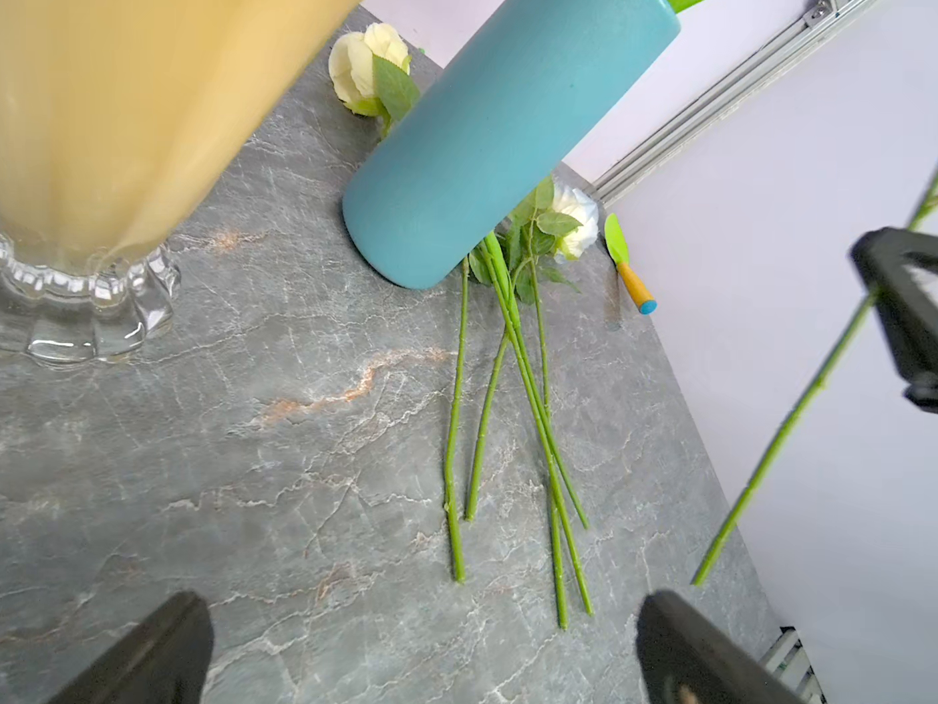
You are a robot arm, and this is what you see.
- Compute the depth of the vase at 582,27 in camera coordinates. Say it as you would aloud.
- twenty-two centimetres
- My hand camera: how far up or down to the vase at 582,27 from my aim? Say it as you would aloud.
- twelve centimetres up
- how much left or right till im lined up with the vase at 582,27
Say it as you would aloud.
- eight centimetres right
